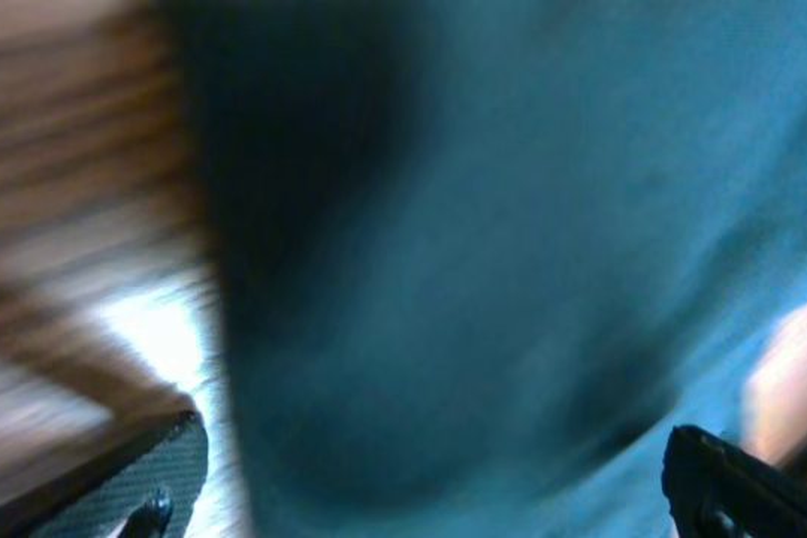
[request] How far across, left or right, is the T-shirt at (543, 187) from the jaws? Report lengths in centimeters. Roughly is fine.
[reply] right 3 centimeters
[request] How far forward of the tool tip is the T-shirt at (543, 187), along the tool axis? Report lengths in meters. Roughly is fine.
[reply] 0.04 meters
